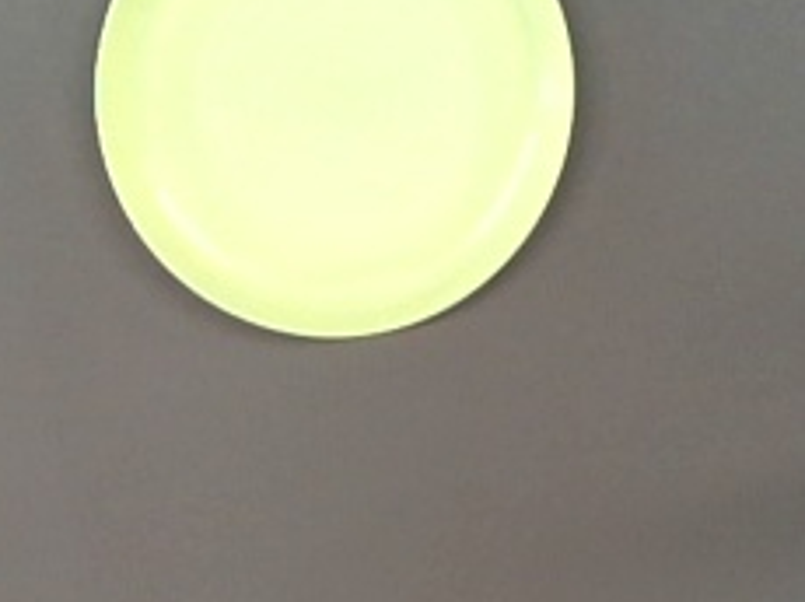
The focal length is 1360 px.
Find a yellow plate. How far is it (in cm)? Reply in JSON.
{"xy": [337, 64], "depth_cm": 53.1}
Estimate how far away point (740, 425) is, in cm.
57.2
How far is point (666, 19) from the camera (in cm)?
52.3
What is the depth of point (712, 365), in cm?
56.5
